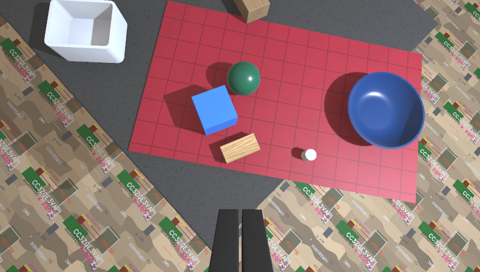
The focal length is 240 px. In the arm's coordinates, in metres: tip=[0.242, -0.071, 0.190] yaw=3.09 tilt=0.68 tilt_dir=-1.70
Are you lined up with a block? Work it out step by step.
Block: at (239, 148)
Spot straight below the gripper: (227, 191)
Offset right in the picture ≈ 0.017 m
Offset up in the picture ≈ 0.064 m
Picture right, in the arm's axes = (cos(yaw), sin(yaw)) = (cos(3.09), sin(3.09)) = (-0.999, 0.052)
Picture up, in the arm's axes = (-sin(yaw), cos(yaw)) = (-0.052, -0.999)
Move = offset right × picture right + offset up × picture up = 0.017 × (-0.999, 0.052) + 0.064 × (-0.052, -0.999) = (-0.020, -0.063) m
Target = tip + move = (0.242, -0.071) + (-0.020, -0.063) = (0.222, -0.134) m
Distance to move = √((-0.020)² + (-0.063)²) = 0.066 m
Lined up (within 0.02 m)? 0.066 ≥ 0.02, so no
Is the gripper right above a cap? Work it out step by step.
Cap: at (308, 154)
Spot straight below the gripper: (227, 191)
Offset right in the picture ≈ 0.120 m
Offset up in the picture ≈ 0.055 m
Picture right, in the arm's axes = (cos(yaw), sin(yaw)) = (cos(3.09), sin(3.09)) = (-0.999, 0.052)
Picture up, in the arm's axes = (-sin(yaw), cos(yaw)) = (-0.052, -0.999)
Move = offset right × picture right + offset up × picture up = 0.120 × (-0.999, 0.052) + 0.055 × (-0.052, -0.999) = (-0.123, -0.049) m
Target = tip + move = (0.242, -0.071) + (-0.123, -0.049) = (0.119, -0.120) m
Distance to move = √((-0.123)² + (-0.049)²) = 0.132 m
Lined up (within 0.02 m)? 0.132 ≥ 0.02, so no
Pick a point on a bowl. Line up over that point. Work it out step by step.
Bowl: at (386, 110)
Spot straight below the gripper: (227, 191)
Offset right in the picture ≈ 0.263 m
Offset up in the picture ≈ 0.132 m
Picture right, in the arm's axes = (cos(yaw), sin(yaw)) = (cos(3.09), sin(3.09)) = (-0.999, 0.052)
Picture up, in the arm's axes = (-sin(yaw), cos(yaw)) = (-0.052, -0.999)
Move = offset right × picture right + offset up × picture up = 0.263 × (-0.999, 0.052) + 0.132 × (-0.052, -0.999) = (-0.270, -0.118) m
Target = tip + move = (0.242, -0.071) + (-0.270, -0.118) = (-0.028, -0.189) m
Distance to move = √((-0.270)² + (-0.118)²) = 0.295 m
Already lined up (within 0.02 m)? 0.295 ≥ 0.02, so no
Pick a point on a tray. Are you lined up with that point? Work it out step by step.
Tray: at (86, 30)
Spot straight below the gripper: (227, 191)
Offset right in the picture ≈ -0.230 m
Offset up in the picture ≈ 0.254 m
Picture right, in the arm's axes = (cos(yaw), sin(yaw)) = (cos(3.09), sin(3.09)) = (-0.999, 0.052)
Picture up, in the arm's axes = (-sin(yaw), cos(yaw)) = (-0.052, -0.999)
Move = offset right × picture right + offset up × picture up = -0.230 × (-0.999, 0.052) + 0.254 × (-0.052, -0.999) = (0.217, -0.266) m
Target = tip + move = (0.242, -0.071) + (0.217, -0.266) = (0.459, -0.337) m
Distance to move = √(0.217² + (-0.266)²) = 0.343 m
Lined up (within 0.02 m)? 0.343 ≥ 0.02, so no
